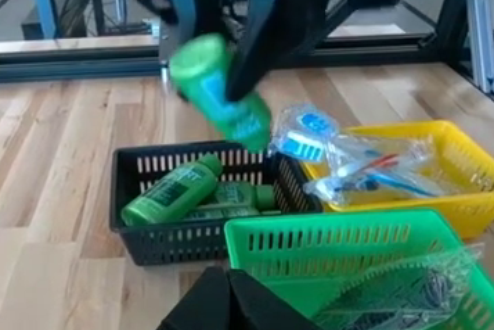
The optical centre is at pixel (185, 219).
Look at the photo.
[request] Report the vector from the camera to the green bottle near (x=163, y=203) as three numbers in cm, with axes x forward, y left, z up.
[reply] [34.4, 1.6, 1.2]
